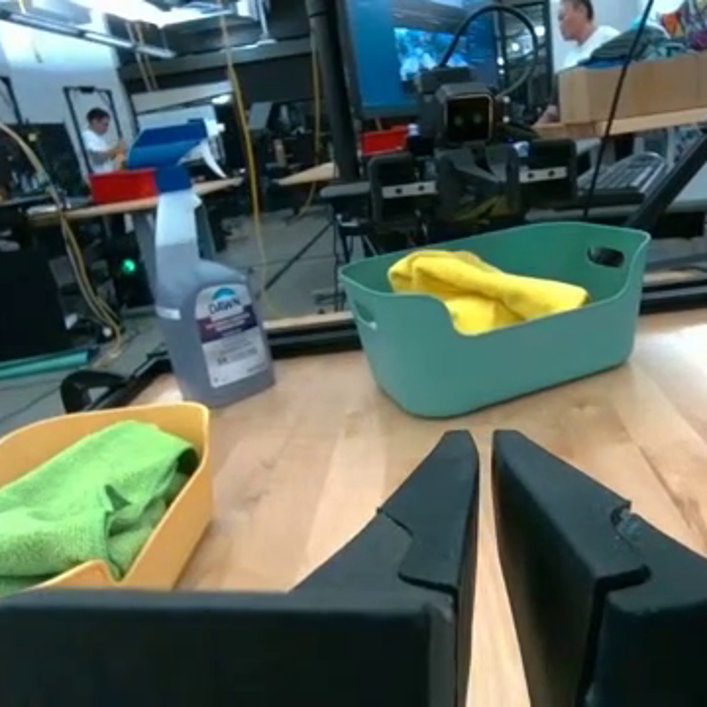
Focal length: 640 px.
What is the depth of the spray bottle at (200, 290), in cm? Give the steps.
True size ≈ 28.4 cm
Endpoints: (154, 128), (233, 401)
Size in pixels = √((233 − 154)² + (401 − 128)²) = 284 px
Distance from the camera = focal length × true size / size in pixels = 640 × 28.4 / 284 = 64.0 cm
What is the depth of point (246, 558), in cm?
41.6
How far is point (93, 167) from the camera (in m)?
5.21
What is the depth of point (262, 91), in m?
5.59
